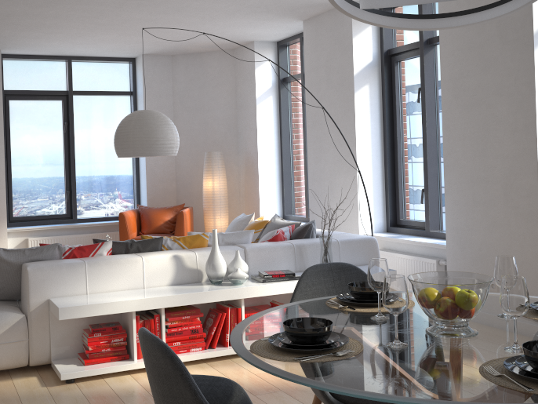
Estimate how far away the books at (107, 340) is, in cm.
473.7
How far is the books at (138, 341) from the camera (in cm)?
477.2
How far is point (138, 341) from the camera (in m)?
4.738
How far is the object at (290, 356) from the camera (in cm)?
221.9
